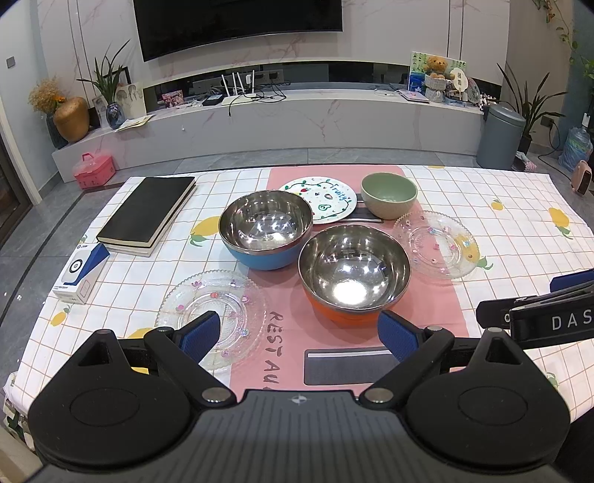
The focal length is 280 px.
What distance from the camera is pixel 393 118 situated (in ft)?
4.414

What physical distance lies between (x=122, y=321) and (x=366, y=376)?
33.1 centimetres

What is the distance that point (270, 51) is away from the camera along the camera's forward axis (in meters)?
1.303

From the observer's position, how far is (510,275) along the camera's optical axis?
0.344 metres

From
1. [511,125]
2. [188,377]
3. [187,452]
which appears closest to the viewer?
[187,452]

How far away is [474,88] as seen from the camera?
1.279m

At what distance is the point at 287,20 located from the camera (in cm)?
109.4

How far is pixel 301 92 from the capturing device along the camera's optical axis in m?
1.424

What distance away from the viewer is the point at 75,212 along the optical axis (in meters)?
1.299

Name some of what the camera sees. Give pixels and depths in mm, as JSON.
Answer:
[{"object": "small blue-white box", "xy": [84, 269], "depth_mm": 362}, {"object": "black book", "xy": [149, 214], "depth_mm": 461}, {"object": "grey bin", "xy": [499, 136], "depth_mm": 1140}, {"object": "white painted plate", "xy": [323, 199], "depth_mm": 482}, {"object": "green bowl", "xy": [389, 193], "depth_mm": 460}]

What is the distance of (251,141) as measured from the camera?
1.479 metres

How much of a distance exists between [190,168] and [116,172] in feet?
2.171

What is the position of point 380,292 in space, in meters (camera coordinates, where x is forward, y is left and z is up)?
(0.310, -0.095, -0.052)

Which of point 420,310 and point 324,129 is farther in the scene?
point 324,129

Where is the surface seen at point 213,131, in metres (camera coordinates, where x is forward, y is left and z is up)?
(1.435, 0.482, 0.663)

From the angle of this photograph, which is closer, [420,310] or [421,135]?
[420,310]

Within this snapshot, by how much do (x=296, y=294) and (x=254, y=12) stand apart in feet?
4.904

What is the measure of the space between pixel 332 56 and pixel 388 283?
60.30 inches
